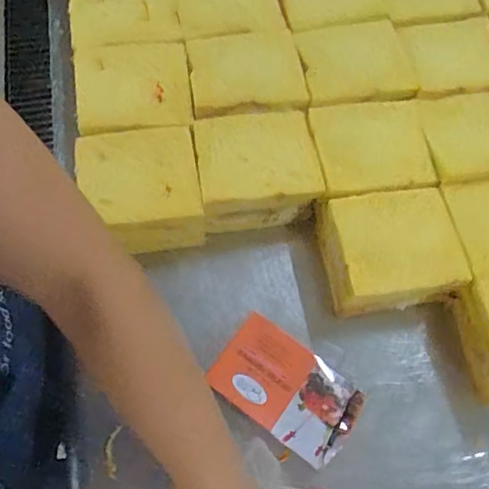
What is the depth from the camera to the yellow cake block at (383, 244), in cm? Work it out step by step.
Opposite edges: (323, 264), (455, 230)
Real size parallel to the image plane ≈ 11.5 cm
Apparent size = sqrt((455 - 323)^2 + (264 - 230)^2) = 136 px
Focal length ≈ 500 px
Distance = focal length * real size / apparent size = 500 * 11.5 / 136 = 42.3 cm
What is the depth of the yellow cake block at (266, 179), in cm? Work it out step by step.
Opposite edges: (198, 177), (318, 161)
Real size parallel to the image plane ≈ 10.7 cm
Apparent size = sqrt((318 - 198)^2 + (177 - 161)^2) = 121 px
Distance = focal length * real size / apparent size = 500 * 10.7 / 121 = 44.2 cm
